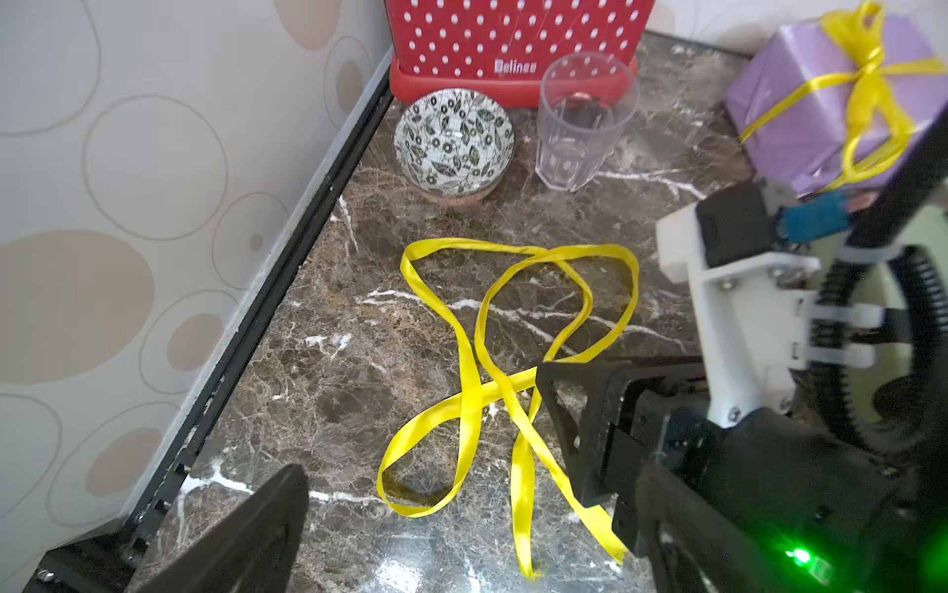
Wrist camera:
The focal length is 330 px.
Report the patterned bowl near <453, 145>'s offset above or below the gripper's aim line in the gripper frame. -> 2.5in up.
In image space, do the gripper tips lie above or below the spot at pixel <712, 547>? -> Above.
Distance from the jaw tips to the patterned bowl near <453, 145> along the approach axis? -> 12.9in.
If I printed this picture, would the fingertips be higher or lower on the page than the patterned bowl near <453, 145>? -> Lower.
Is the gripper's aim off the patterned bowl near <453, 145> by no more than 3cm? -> no
